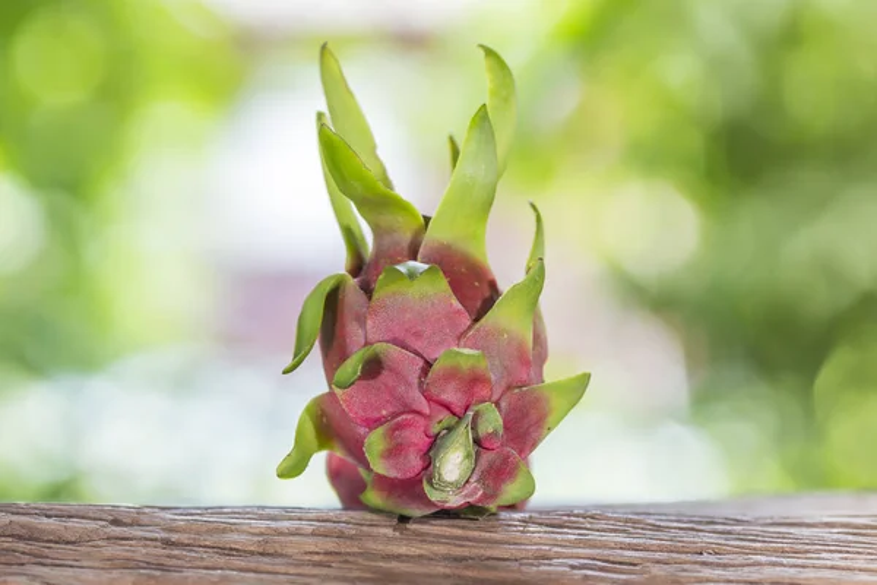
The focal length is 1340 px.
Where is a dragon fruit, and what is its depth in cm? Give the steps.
Position in the image: (423, 331)
Edges: (326, 50), (436, 511)
Apparent size = sqrt((436 - 326)**2 + (511 - 50)**2) = 474 px
True size ~ 15.6 cm
Distance = focal length * true size / apparent size = 1340 * 15.6 / 474 = 44.1 cm
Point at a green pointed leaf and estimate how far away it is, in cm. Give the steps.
Position in the image: (345, 217)
Edges: (317, 113), (358, 272)
Apparent size = sqrt((358 - 317)**2 + (272 - 113)**2) = 164 px
True size ~ 5.9 cm
Distance = focal length * true size / apparent size = 1340 * 5.9 / 164 = 48.2 cm
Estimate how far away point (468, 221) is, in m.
0.46
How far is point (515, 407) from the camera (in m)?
0.45
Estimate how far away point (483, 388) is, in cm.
43.6
